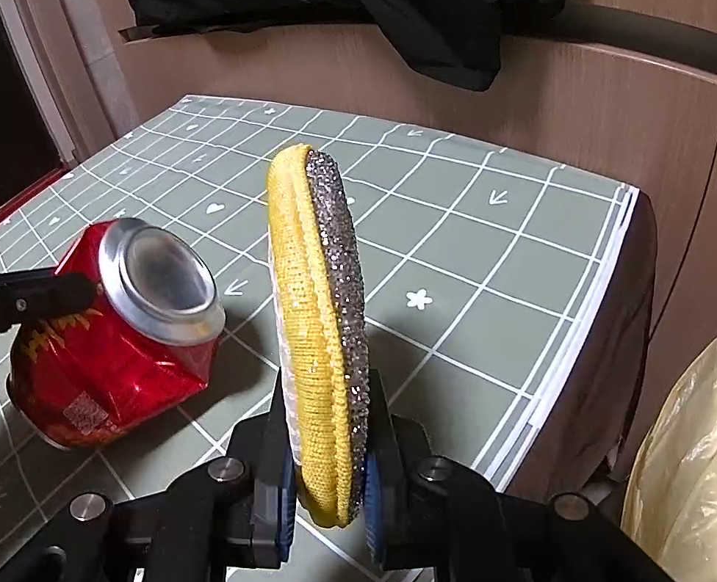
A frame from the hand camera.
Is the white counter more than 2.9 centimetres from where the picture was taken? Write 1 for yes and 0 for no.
No white counter in view, so I can't say.

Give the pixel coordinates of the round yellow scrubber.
[319, 326]

